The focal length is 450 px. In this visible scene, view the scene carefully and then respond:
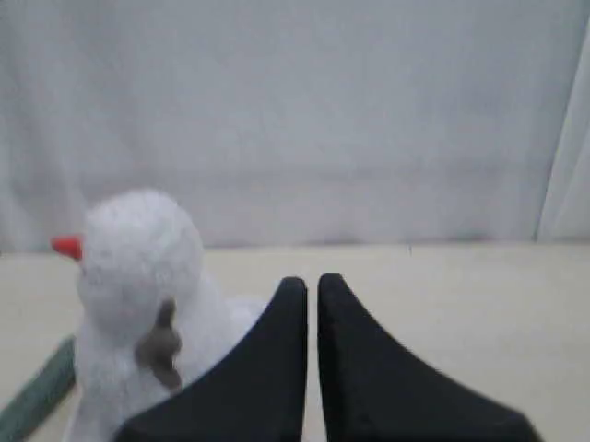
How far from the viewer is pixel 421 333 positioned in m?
0.516

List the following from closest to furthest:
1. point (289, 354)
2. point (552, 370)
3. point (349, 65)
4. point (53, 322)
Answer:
point (289, 354) < point (552, 370) < point (53, 322) < point (349, 65)

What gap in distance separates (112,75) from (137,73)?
0.037 metres

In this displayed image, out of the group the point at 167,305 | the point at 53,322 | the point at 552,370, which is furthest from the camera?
the point at 53,322

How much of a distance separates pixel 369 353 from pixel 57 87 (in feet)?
2.295

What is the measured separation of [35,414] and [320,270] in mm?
381

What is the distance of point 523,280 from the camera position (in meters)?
0.622

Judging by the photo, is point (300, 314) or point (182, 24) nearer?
point (300, 314)

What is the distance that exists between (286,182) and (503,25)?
370 mm

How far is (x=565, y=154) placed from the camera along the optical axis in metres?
0.677

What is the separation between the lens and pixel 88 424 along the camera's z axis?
0.349 metres

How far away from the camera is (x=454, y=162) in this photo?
69.0 centimetres

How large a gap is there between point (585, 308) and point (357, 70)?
419 mm

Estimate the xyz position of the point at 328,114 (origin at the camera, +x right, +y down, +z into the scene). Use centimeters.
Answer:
(5.0, -12.9, 66.2)

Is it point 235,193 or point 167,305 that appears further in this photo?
point 235,193

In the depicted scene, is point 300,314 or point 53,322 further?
point 53,322

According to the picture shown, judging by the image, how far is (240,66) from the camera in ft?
2.093

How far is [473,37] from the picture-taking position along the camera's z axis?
62.2 cm

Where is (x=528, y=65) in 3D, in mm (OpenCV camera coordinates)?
(325, -190, 637)

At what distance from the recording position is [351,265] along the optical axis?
67.3cm

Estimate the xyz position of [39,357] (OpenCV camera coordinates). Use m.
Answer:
(-0.279, 0.170, 0.502)

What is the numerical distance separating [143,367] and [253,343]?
28.5 cm

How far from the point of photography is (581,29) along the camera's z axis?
0.619 m
